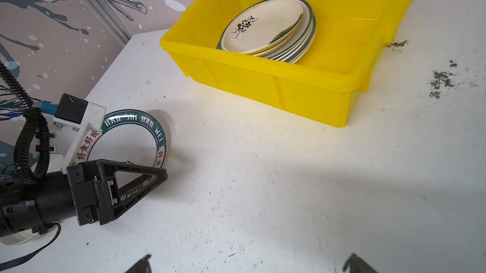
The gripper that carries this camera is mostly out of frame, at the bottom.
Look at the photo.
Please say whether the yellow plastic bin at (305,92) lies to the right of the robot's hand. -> yes
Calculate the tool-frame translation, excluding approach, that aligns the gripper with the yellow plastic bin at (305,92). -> right by 73 millimetres, up by 38 millimetres
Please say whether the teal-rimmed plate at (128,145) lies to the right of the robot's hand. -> no
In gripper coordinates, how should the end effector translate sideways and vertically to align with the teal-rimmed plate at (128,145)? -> left by 252 millimetres, down by 86 millimetres
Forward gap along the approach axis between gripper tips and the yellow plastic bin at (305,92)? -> 199 millimetres
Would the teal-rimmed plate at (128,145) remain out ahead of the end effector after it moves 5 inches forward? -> yes
